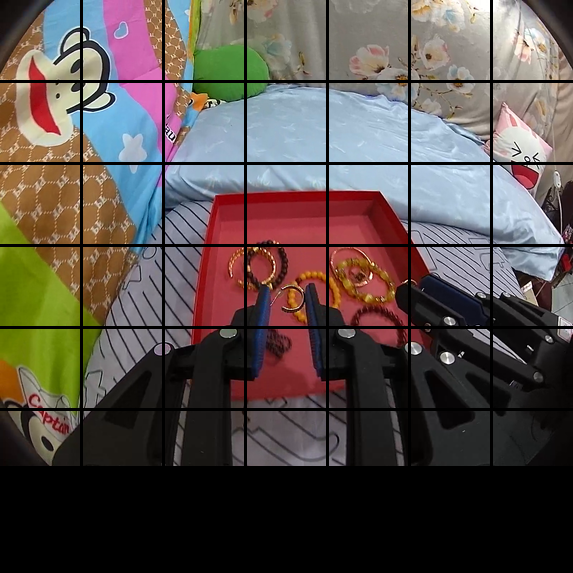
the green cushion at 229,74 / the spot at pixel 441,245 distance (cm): 86.5
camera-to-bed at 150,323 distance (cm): 19.9
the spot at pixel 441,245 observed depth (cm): 29.8
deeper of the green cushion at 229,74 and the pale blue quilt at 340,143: green cushion
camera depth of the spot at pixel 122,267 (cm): 23.9
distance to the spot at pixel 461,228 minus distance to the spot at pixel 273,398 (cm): 17.4
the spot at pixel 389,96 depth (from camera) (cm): 83.4
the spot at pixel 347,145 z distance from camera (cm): 44.9
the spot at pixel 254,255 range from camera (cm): 27.4
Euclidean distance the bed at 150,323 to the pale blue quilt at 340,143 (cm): 47.9
